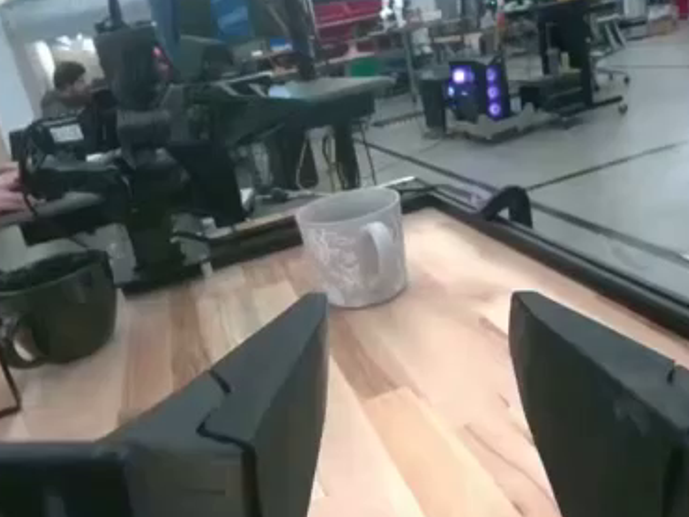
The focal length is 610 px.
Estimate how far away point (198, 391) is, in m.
0.07
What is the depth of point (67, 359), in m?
0.58
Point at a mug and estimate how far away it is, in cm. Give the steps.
Location: (349, 224)
Edges: (310, 258), (403, 239)
Span in pixels = sqrt((403 - 310)^2 + (258 - 239)^2) = 95 px
Actual span: about 9.0 cm
Distance from the camera = focal length * actual span / span in pixels = 610 * 9.0 / 95 = 57.8 cm
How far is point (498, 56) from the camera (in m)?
4.50
